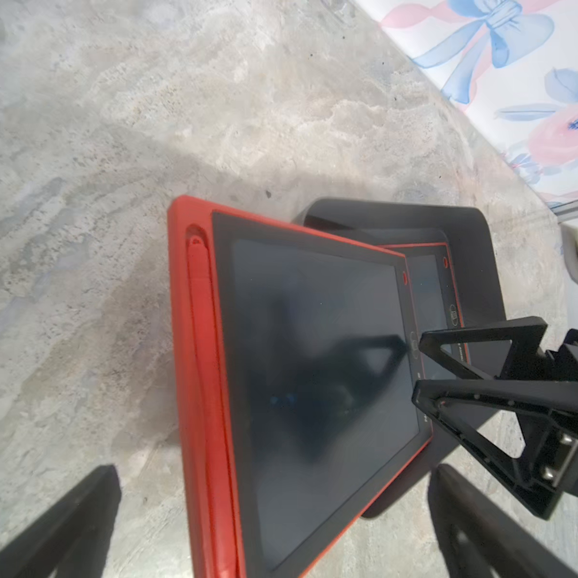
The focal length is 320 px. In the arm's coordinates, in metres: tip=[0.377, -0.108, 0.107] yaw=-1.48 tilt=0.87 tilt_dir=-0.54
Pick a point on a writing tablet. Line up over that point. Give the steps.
Writing tablet: at (302, 426)
Spot straight below the gripper: (249, 465)
Offset right in the picture ≈ 0.031 m
Offset up in the picture ≈ 0.006 m
Picture right, in the arm's axes = (cos(yaw), sin(yaw)) = (cos(-1.48), sin(-1.48)) = (0.091, -0.996)
Picture up, in the arm's axes = (-sin(yaw), cos(yaw)) = (0.996, 0.091)
Move = offset right × picture right + offset up × picture up = 0.031 × (0.091, -0.996) + 0.006 × (0.996, 0.091) = (0.009, -0.030) m
Target = tip + move = (0.377, -0.108) + (0.009, -0.030) = (0.386, -0.138) m
Distance to move = √(0.009² + (-0.030)²) = 0.031 m
Lined up before the move (within 0.02 m)? 0.031 ≥ 0.02, so no
